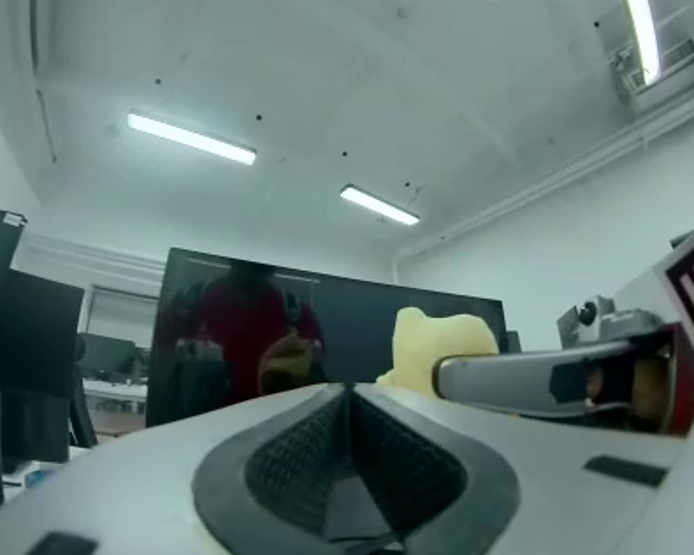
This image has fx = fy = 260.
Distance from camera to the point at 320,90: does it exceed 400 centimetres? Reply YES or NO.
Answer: NO.
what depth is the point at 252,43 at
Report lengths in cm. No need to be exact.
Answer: 166 centimetres.
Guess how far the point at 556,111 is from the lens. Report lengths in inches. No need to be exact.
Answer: 88 inches.
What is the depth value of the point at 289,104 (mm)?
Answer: 2275 millimetres.
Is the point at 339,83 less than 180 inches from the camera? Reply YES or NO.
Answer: YES.
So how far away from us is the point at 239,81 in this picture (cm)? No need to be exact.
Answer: 198 centimetres.
